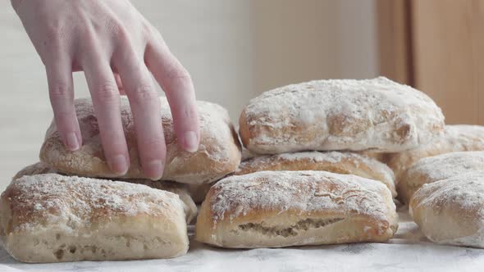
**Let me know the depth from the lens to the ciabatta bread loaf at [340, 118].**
Approx. 0.794 m

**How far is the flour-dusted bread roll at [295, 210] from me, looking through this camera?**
Approx. 0.686 m

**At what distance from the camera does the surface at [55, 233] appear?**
Approx. 0.669 m

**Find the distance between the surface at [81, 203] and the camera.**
Approx. 0.680 m

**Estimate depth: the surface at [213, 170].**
Approx. 0.757 m

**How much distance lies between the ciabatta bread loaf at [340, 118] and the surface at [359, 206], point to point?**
Approx. 0.119 m

